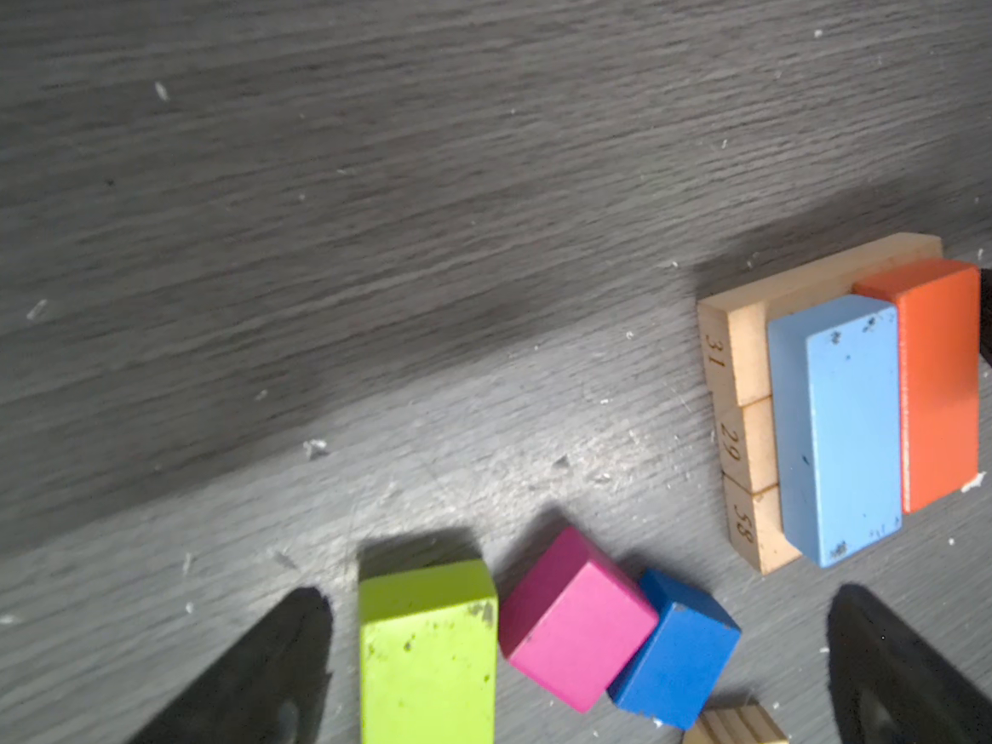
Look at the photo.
[request] Moving the dark blue block seen at (662,686) which way, right or left, would make it more off-centre in the picture? Return JSON.
[reply] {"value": "right"}
[request] If you cut the photo in half but wanted to keep the orange block seen at (935,289), which half would you keep, right or left? Return JSON.
[reply] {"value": "right"}
[request] To line the lime bar seen at (424,611) up horizontally with the orange block seen at (935,289) in the image, which way should it slide, right or left? Return JSON.
[reply] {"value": "right"}
[request] Reading the image from its top edge downward, does the light blue bar seen at (833,346) come before the dark blue block seen at (662,686)? Return JSON.
[reply] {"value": "yes"}
[request] Scanning this photo from top to bottom, which do you reach first, the orange block seen at (935,289) or the lime bar seen at (424,611)? Return JSON.
[reply] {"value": "the orange block"}
[request] If the light blue bar seen at (833,346) is to end up where the dark blue block seen at (662,686) is now, must it go left or right in the camera view? Return JSON.
[reply] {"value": "left"}
